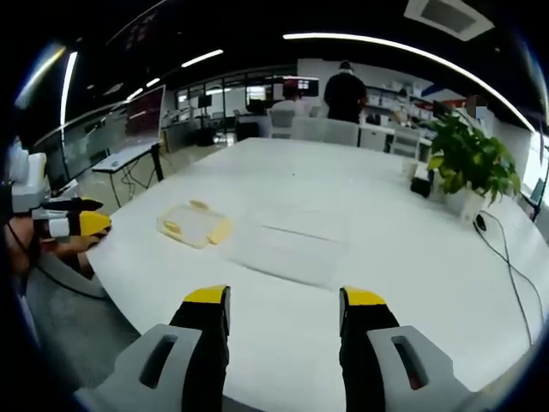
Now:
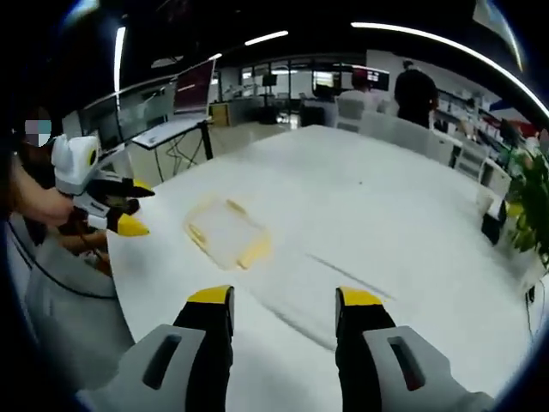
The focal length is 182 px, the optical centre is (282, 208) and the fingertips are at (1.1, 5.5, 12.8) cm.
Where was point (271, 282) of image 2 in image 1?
[238, 249]
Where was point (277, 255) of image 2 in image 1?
[239, 231]
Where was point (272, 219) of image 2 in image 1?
[229, 209]
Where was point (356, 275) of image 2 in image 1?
[306, 233]
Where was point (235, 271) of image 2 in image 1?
[208, 248]
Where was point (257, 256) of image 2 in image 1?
[223, 234]
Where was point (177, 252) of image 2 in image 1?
[157, 246]
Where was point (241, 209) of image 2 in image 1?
[203, 205]
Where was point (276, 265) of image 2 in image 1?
[240, 237]
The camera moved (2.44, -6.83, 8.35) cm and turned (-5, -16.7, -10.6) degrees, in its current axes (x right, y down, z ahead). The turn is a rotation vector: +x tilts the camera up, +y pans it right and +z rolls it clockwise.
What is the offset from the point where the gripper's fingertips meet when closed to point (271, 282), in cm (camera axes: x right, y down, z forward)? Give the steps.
Match in image 1: (238, 249)
Lens distortion: too large to triangulate
Depth by eye ~ 24.1 cm
Right of the camera ~ -1.6 cm
Down from the camera ~ 10.5 cm
From the fingertips = (right, down, depth) - fingertips = (-1.6, 10.5, 24.1) - (1.1, 5.5, 12.8) = (-2.7, 5.0, 11.3) cm
Would the fingertips close on that exact spot? no
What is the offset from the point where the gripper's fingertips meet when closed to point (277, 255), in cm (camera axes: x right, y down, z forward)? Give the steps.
Match in image 1: (239, 231)
Lens distortion: small
Without the rotation = (239, 231) rotated by (5, 16.7, 10.6) degrees = (291, 211)
Shift in y = 211 - 255 = -44 px
Pixels from centre = 211 - 208 = 3 px
Depth = (focal length * move down - pixels from centre * move ahead) / shift = (182 * (-6.83) - 3 * 8.35) / (-44) = (-1243.06 - 25.05) / (-44) = -1268.11 / (-44) = 28.8 cm
Right of the camera = (x - centre x) * depth / focal length = (277 - 282) * 28.8 / 182 = -0.8 cm
Down from the camera = (y - centre y) * depth / focal length = (255 - 208) * 28.8 / 182 = 7.4 cm
From the fingertips = (right, down, depth) - fingertips = (-0.8, 7.4, 28.8) - (1.1, 5.5, 12.8) = (-1.9, 1.9, 16.0) cm
Would the fingertips close on that exact spot? no
